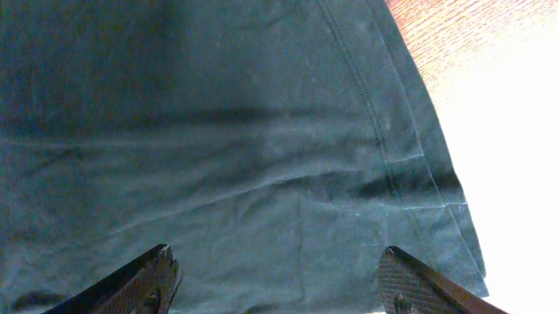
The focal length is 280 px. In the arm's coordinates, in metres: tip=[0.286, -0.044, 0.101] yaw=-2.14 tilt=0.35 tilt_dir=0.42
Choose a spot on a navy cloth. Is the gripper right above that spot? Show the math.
Navy cloth: pixel (221, 131)
Spot straight below the gripper: (323, 172)
Gap right in the picture ~ -0.075 m
Gap up in the picture ~ 0.026 m
Picture right, in the arm's axes = (cos(yaw), sin(yaw)) = (cos(-2.14), sin(-2.14)) = (-0.539, -0.842)
Picture up, in the arm's axes = (-sin(yaw), cos(yaw)) = (0.842, -0.539)
Move = gap right * picture right + gap up * picture up = -0.075 * (-0.539, -0.842) + 0.026 * (0.842, -0.539) = (0.062, 0.049) m
New position = tip + move = (0.286, -0.044) + (0.062, 0.049) = (0.348, 0.005) m
Distance to move = sqrt(0.062**2 + 0.049**2) = 0.079 m
Lined up (within 0.02 m)? 0.079 >= 0.02, so no
